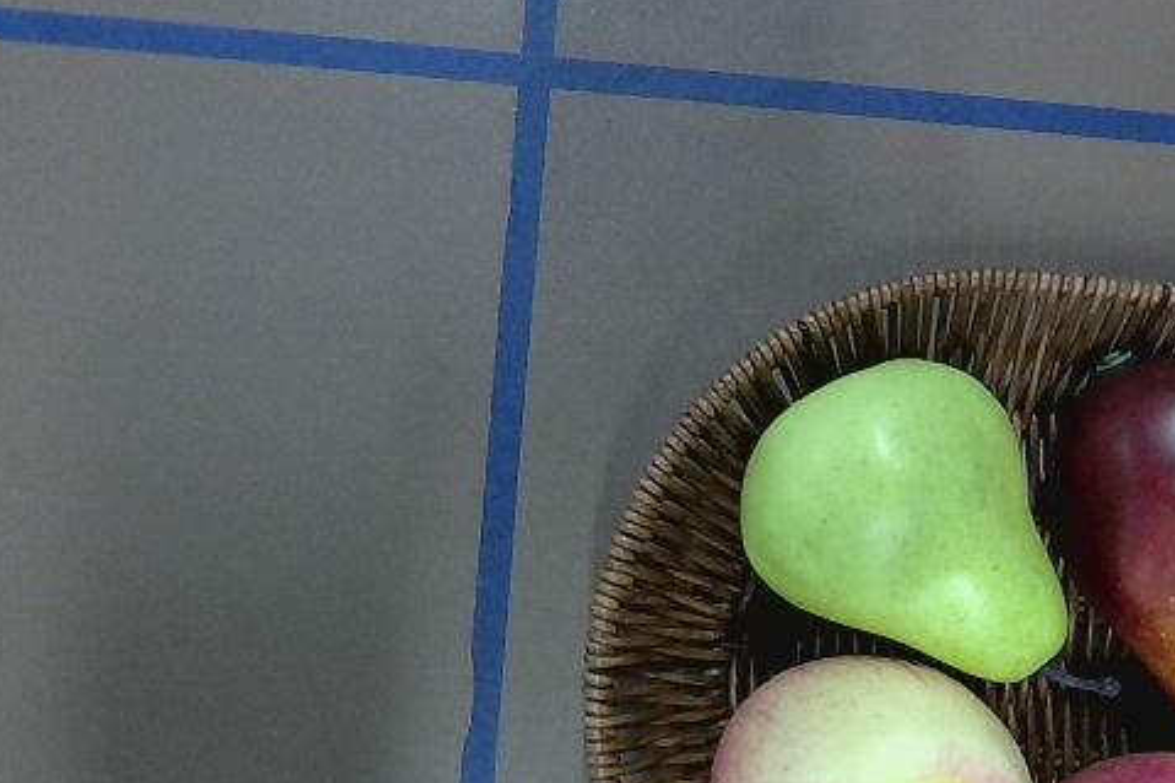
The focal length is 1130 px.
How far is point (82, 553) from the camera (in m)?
0.333
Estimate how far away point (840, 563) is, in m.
0.283
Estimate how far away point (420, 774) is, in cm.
33.6
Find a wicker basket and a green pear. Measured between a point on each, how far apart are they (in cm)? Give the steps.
Wicker basket: pixel (690, 634), depth ≈ 32.1 cm
Green pear: pixel (886, 506), depth ≈ 27.7 cm
Gap in the image plane ≈ 6.0 cm
Depth gap = 32.1 − 27.7 = 4.4 cm
Total distance = √(gap in the image plane² + depth gap²) = √(6.0² + 4.4²) = 7.4 cm
